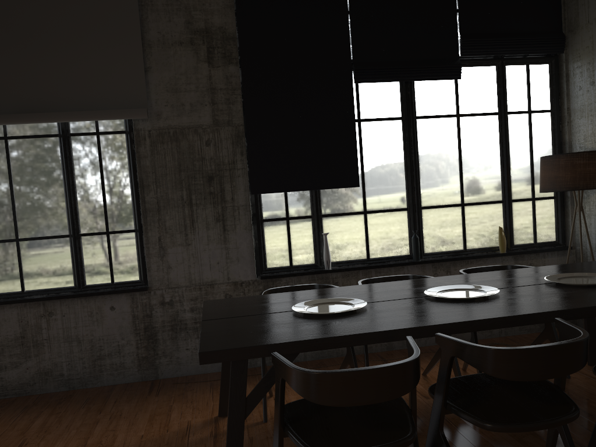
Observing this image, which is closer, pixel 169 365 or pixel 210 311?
pixel 210 311

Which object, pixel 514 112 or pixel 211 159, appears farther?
pixel 514 112

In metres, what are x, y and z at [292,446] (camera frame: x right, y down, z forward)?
(-0.04, 1.50, 3.74)

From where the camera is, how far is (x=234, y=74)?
5.45 metres

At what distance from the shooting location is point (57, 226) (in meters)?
5.35

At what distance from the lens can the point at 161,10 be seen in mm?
5298

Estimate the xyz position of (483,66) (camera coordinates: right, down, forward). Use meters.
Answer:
(2.16, -2.03, 6.01)

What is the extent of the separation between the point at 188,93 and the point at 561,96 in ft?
14.3

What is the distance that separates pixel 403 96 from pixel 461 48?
849mm

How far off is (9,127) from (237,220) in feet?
8.14

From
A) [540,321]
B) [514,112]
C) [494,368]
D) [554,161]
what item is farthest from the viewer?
[514,112]

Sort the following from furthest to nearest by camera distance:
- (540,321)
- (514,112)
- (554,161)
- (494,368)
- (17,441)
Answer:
(514,112), (554,161), (17,441), (540,321), (494,368)

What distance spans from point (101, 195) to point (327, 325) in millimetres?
3331

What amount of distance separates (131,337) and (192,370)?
0.74 metres

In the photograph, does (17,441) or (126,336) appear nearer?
(17,441)

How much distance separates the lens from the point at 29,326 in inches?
207

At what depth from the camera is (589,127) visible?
5.82 meters

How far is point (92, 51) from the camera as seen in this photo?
518 cm

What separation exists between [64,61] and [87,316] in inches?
102

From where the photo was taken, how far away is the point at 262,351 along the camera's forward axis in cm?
280

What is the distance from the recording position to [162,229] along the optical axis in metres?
5.42

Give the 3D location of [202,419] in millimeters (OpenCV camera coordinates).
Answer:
(-806, 1513, 4342)

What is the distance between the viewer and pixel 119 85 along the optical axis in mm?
5233
